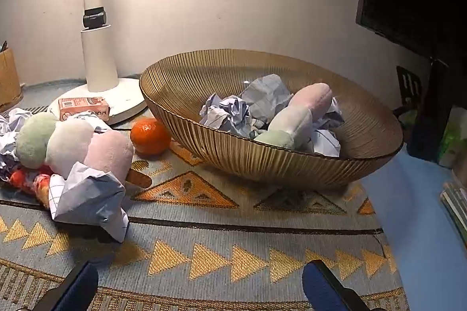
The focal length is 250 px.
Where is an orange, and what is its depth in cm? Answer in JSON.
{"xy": [150, 137], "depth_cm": 22.0}
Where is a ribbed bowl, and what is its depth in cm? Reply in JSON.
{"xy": [176, 85], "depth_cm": 27.3}
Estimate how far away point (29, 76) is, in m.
0.381
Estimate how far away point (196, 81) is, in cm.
29.6
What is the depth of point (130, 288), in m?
0.141
